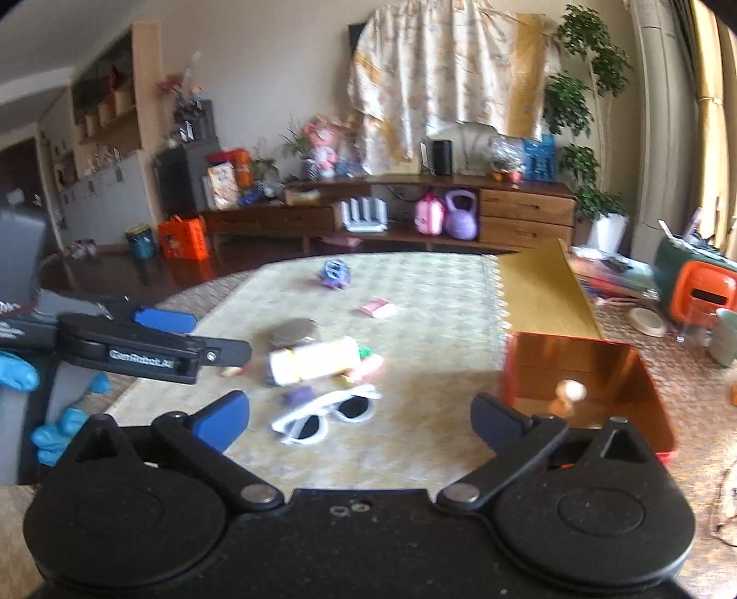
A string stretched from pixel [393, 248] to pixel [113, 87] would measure 3.2 meters.
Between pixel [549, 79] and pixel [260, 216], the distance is 2.0 meters.
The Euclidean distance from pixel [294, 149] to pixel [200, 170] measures 0.8 meters.
